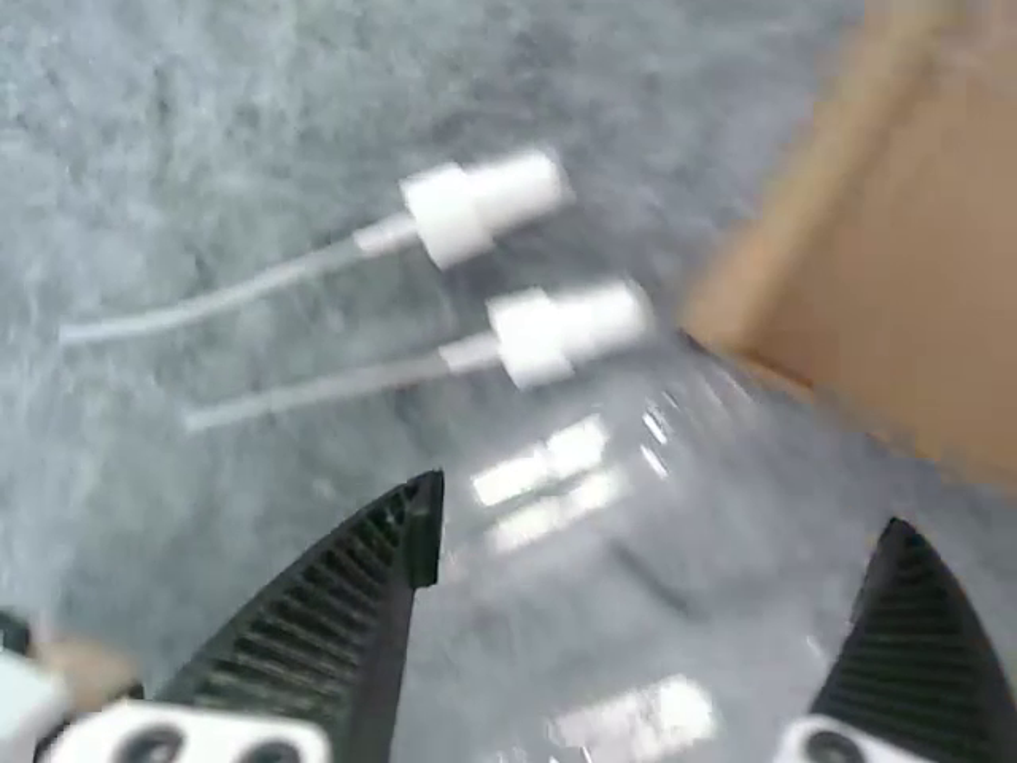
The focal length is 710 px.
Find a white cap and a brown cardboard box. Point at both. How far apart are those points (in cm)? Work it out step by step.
White cap: at (461, 207), depth ≈ 20.6 cm
Brown cardboard box: at (866, 290), depth ≈ 21.4 cm
Difference across the image ≈ 12.2 cm
Depth difference = 21.4 - 20.6 = 0.8 cm
Straight-line distance = √(difference across the image² + depth difference²) = √(12.2² + 0.8²) = 12.2 cm
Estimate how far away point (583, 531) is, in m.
0.221
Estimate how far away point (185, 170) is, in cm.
21.3
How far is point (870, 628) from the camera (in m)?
0.092
